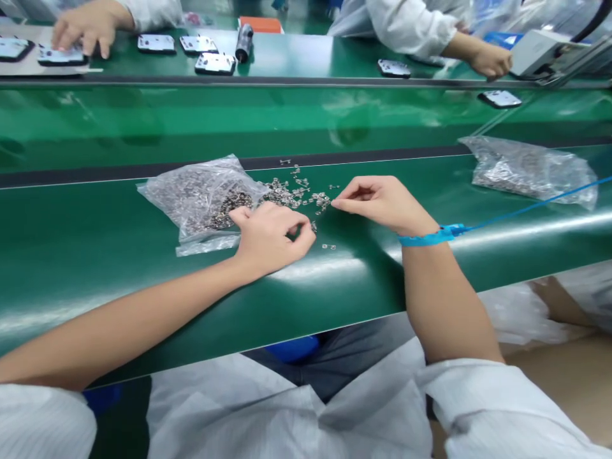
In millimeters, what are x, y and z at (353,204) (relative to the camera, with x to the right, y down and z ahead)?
(63, -45, 274)

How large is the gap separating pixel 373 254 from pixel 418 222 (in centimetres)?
13.3

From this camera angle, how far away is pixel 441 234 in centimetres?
24.5

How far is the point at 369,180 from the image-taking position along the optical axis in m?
0.266

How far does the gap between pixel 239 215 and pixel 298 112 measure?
36.97 inches

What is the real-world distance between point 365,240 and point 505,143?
0.493m

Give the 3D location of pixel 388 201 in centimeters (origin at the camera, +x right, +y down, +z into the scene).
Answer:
(10.0, -4.6, 25.3)

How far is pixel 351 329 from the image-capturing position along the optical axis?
1.475 ft

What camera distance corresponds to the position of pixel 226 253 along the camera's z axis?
28.7 centimetres

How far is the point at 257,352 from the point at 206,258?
0.966 feet

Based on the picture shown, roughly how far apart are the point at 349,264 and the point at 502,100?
0.833 m

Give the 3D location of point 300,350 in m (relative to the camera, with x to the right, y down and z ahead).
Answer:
(-0.014, 0.367, 0.457)

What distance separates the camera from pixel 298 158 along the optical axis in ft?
2.388

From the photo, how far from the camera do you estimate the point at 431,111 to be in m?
1.199

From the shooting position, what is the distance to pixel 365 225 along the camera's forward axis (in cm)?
39.2

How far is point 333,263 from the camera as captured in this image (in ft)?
1.036

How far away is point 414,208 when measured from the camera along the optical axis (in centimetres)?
25.7

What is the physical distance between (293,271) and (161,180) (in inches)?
10.13
